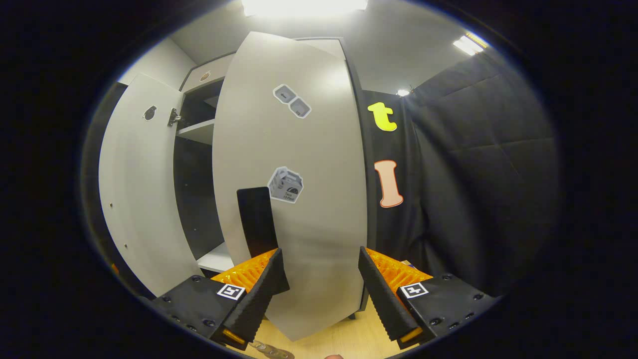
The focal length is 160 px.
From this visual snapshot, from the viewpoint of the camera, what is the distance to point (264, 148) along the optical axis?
23.3cm

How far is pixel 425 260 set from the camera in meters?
0.823

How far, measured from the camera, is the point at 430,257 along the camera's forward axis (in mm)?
786

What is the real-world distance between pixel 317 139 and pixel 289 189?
10.0 cm

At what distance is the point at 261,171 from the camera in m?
0.233

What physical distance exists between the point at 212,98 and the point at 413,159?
3.796 feet

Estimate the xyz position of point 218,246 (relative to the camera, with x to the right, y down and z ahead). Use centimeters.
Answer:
(-41.0, 28.8, 49.5)

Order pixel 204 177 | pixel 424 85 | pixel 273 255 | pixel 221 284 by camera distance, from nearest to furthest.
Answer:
pixel 221 284
pixel 273 255
pixel 204 177
pixel 424 85

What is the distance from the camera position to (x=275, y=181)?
0.237 metres

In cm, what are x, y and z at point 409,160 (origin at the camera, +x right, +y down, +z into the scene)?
(60.2, -17.5, 93.5)

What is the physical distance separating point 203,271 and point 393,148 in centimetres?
120.9

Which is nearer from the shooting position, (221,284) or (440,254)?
(221,284)

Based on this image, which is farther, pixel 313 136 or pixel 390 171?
pixel 390 171

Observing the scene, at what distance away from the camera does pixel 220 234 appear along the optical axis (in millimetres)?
552

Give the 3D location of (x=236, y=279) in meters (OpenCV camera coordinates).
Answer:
(-0.058, 0.076, 0.079)

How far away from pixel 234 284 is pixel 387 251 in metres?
1.050

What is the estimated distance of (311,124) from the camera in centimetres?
24.6

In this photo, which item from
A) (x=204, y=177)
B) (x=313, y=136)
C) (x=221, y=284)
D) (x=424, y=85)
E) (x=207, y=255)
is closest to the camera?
(x=221, y=284)

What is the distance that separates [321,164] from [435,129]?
92.5cm

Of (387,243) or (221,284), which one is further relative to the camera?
(387,243)

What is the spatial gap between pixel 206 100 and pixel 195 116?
8.6 cm

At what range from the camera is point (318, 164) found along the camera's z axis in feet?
0.820

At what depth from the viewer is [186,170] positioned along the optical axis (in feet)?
1.361
